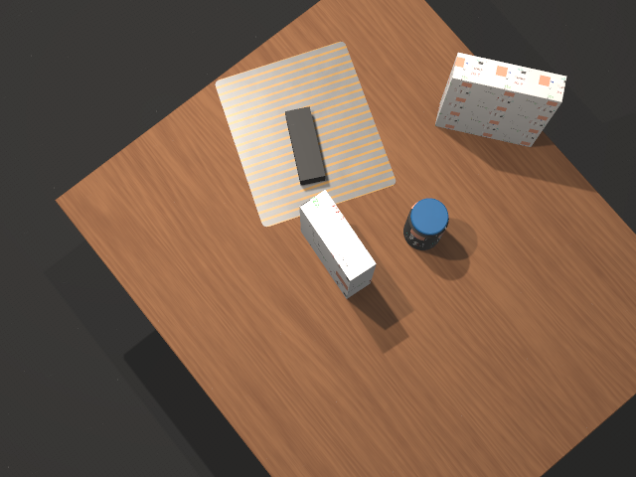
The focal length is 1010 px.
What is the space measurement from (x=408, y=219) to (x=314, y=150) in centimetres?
26.8

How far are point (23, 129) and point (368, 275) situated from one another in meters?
1.39

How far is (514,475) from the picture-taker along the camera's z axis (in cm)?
202.2

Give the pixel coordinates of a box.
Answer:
(336,244)

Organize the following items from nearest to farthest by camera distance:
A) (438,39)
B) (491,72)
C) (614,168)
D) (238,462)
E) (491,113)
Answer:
(491,72), (491,113), (438,39), (238,462), (614,168)

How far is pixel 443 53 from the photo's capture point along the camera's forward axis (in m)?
2.21

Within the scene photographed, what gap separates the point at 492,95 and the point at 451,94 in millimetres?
85

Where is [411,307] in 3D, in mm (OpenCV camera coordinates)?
(195, 143, 2094)

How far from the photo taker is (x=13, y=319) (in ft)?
9.18

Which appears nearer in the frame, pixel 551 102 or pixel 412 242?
pixel 551 102

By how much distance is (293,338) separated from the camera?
6.821 ft

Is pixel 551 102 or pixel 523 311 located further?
pixel 523 311

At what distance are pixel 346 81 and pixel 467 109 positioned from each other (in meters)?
0.30

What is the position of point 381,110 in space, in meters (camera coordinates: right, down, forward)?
(0.137, -0.276, 2.185)

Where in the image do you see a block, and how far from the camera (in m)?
(305,145), 2.128 m

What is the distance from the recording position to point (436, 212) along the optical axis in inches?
78.20

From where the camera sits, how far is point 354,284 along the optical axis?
196.5 cm

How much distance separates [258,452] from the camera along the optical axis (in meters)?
2.03

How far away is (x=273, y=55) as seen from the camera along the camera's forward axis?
2211mm
